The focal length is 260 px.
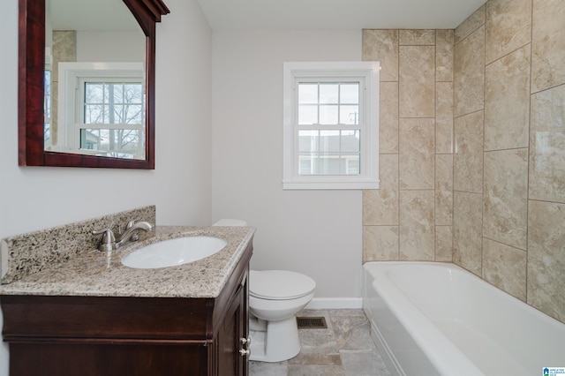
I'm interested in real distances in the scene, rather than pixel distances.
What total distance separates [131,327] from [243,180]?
5.75 feet

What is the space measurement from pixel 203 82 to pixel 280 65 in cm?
69

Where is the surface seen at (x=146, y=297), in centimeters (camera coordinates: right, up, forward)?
(-32, -26, 61)

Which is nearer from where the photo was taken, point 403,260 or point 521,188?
point 521,188

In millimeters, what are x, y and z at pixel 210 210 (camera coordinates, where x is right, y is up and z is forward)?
(-641, -200, 2309)

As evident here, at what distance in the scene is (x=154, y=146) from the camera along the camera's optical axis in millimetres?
1345

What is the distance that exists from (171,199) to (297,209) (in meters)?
1.12

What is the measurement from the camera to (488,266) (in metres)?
1.91

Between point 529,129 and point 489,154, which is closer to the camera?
point 529,129

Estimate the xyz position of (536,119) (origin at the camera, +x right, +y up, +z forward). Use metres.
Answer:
(1.49, 0.40, 1.53)

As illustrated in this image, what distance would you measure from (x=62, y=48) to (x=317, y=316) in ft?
7.50

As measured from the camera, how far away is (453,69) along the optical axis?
7.45 feet

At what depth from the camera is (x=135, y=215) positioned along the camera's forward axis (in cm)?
115

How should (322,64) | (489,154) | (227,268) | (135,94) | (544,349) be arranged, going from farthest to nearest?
(322,64) → (489,154) → (544,349) → (135,94) → (227,268)

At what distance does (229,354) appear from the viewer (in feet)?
2.93

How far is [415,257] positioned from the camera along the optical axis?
232 cm

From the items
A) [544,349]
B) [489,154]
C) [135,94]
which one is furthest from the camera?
[489,154]

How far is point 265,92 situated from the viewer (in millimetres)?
2303

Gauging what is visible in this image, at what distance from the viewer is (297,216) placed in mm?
2326

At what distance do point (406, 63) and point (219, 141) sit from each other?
1789 mm

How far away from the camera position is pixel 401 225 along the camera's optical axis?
2.32 metres

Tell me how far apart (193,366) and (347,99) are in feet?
7.65

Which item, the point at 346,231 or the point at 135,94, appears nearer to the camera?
the point at 135,94
